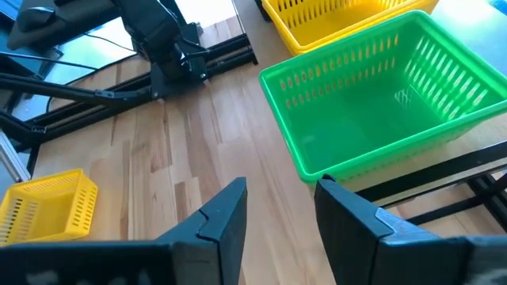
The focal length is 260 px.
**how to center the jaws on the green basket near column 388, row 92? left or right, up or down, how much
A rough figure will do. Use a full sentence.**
In the wrist camera view, aligning the jaws with the green basket near column 388, row 92 takes a move of 12 centimeters to the right and 1 centimeter up.

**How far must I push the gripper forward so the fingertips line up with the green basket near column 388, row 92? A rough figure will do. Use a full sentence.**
The approach-axis offset between the TCP and the green basket near column 388, row 92 is 15 centimeters.

